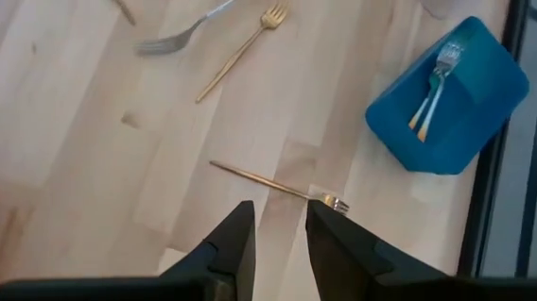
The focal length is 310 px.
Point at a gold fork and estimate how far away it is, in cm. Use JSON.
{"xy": [271, 19], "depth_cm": 39.3}
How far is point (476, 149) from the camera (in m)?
0.369
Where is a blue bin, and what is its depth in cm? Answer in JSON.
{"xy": [486, 91], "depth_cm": 43.3}
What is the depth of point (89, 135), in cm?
33.3
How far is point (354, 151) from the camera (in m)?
0.402
